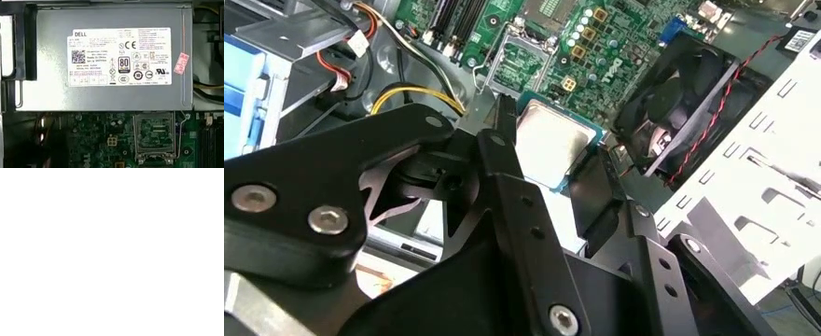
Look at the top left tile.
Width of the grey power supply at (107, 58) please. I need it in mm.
Around 79 mm
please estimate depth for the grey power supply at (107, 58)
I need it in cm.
Around 22.9 cm
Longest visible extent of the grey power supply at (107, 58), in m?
Around 0.115 m
